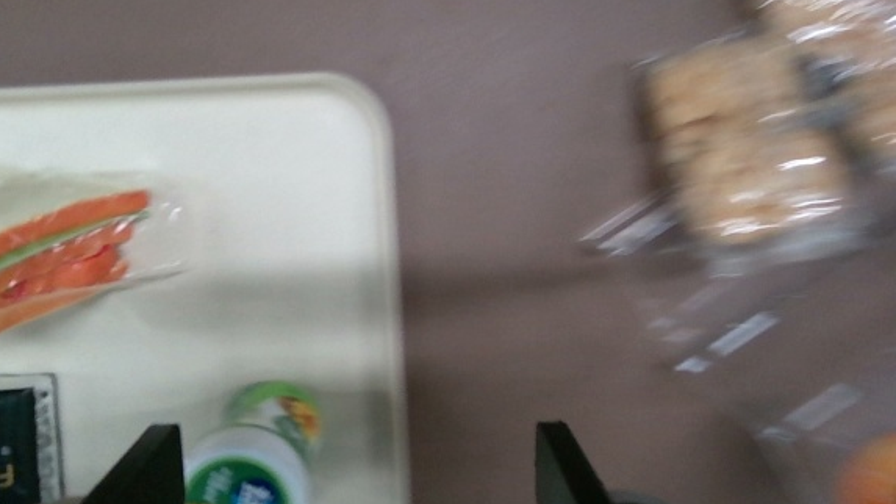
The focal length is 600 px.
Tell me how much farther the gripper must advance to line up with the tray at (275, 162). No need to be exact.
0.17 m
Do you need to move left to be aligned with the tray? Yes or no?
yes
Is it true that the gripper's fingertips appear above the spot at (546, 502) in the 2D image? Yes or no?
yes
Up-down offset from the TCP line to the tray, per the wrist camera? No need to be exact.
0.06 m up
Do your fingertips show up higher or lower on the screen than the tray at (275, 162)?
lower
